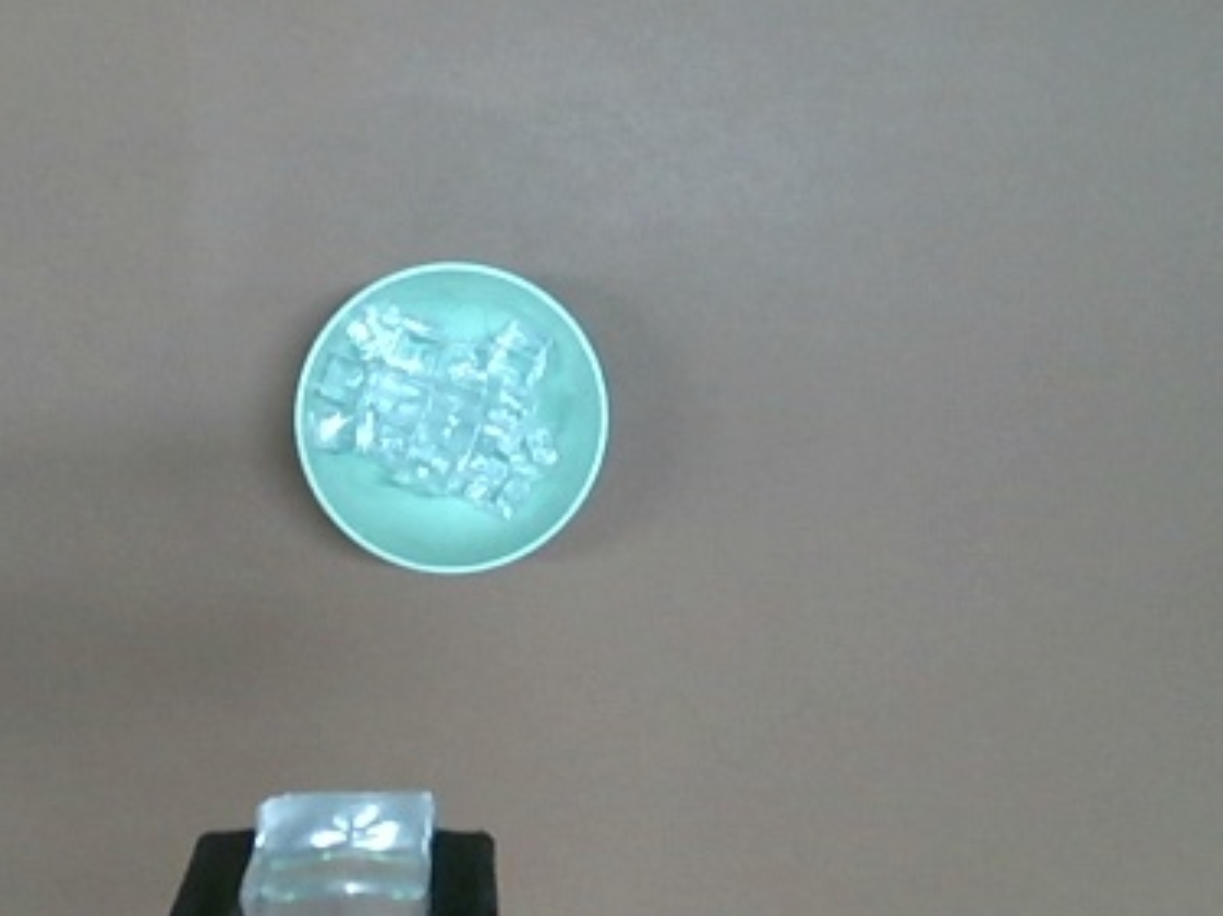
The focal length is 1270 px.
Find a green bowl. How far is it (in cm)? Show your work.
Location: (443, 534)
Opposite edges: (451, 263), (451, 570)
Size in the image = 570 - 263 = 307 px
True size ≈ 13.8 cm
Distance from the camera = focal length * true size / size in the image = 1270 * 13.8 / 307 = 57.1 cm
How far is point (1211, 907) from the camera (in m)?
0.641
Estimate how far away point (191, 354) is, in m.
0.594
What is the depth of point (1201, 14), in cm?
57.9
